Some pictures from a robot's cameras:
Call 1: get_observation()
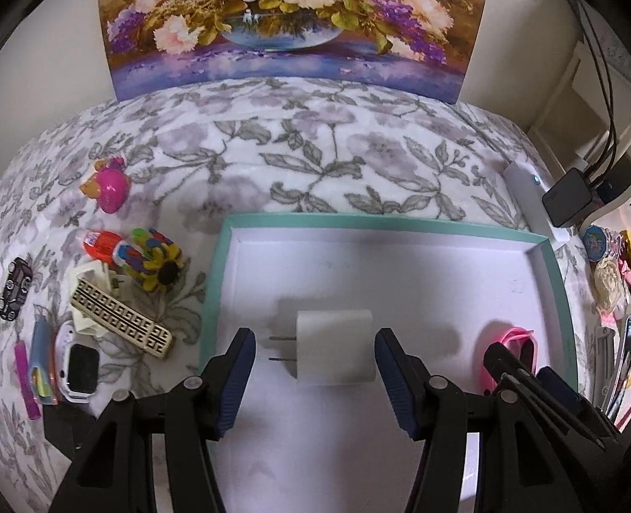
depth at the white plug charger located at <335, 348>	12cm.
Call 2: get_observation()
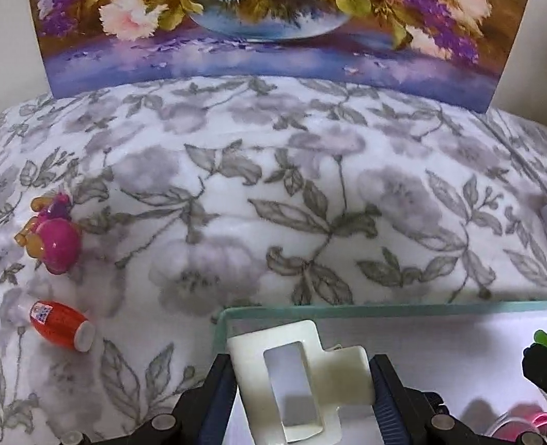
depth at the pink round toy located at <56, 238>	19cm.
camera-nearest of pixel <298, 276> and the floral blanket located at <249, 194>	Pixel <298, 276>.
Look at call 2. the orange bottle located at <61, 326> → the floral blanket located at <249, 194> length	16cm.
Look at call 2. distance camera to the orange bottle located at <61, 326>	16cm.
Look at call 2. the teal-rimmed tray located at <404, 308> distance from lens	16cm.
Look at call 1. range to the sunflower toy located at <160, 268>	14cm.
